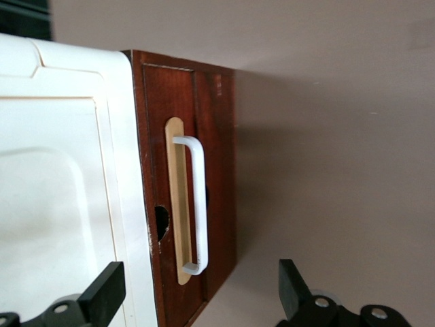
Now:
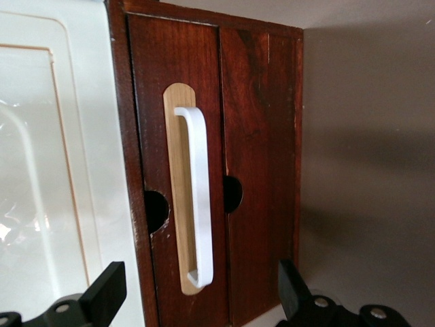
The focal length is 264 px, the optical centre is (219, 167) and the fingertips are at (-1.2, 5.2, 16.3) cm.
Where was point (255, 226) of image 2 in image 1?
[216, 220]
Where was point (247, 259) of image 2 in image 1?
[213, 247]
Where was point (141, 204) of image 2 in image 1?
[154, 218]
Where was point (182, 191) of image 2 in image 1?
[178, 203]
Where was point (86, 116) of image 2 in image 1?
[118, 152]
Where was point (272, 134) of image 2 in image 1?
[223, 149]
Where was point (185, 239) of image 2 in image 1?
[180, 240]
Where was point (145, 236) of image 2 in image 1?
[156, 244]
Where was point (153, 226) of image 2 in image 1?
[160, 235]
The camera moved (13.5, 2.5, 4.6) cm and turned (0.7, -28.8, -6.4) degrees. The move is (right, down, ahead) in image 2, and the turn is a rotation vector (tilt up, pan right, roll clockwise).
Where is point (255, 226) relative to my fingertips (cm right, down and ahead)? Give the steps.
In image 1: (216, 220)
Lens distortion: small
With the camera's turn undone = (216, 220) rotated by (-0.7, 28.8, 6.4) degrees = (353, 238)
Disparity in x = 353 − 255 = 98 px
Pixels from centre = 353 − 219 = 134 px
Depth = (focal length × move right − pixels from centre × move ahead) ÷ disparity = (264 × 13.5 − 134 × 4.6) ÷ 98 = (3564 − 616.4) ÷ 98 = 2947.6 ÷ 98 = 30.1 cm
Right of the camera = (x − centre x) × depth ÷ focal length = (255 − 219) × 30.1 ÷ 264 = 4.1 cm
Down from the camera = (y − centre y) × depth ÷ focal length = (226 − 167) × 30.1 ÷ 264 = 6.7 cm
Offset = (right, down, depth) − fingertips = (4.1, 6.7, 30.1) − (-1.2, 5.2, 16.3) = (5.3, 1.5, 13.8) cm
Between the fingers? no
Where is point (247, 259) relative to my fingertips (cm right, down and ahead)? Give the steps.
In image 1: (213, 247)
Lens distortion: small
With the camera's turn undone = (213, 247) rotated by (-0.7, 28.8, 6.4) degrees = (345, 267)
Disparity in x = 345 − 247 = 98 px
Pixels from centre = 345 − 219 = 126 px
Depth = (focal length × move right − pixels from centre × move ahead) ÷ disparity = (264 × 13.5 − 126 × 4.6) ÷ 98 = (3564 − 579.6) ÷ 98 = 2984.4 ÷ 98 = 30.5 cm
Right of the camera = (x − centre x) × depth ÷ focal length = (247 − 219) × 30.5 ÷ 264 = 3.2 cm
Down from the camera = (y − centre y) × depth ÷ focal length = (259 − 167) × 30.5 ÷ 264 = 10.6 cm
Offset = (right, down, depth) − fingertips = (3.2, 10.6, 30.5) − (-1.2, 5.2, 16.3) = (4.4, 5.4, 14.2) cm
Between the fingers? no
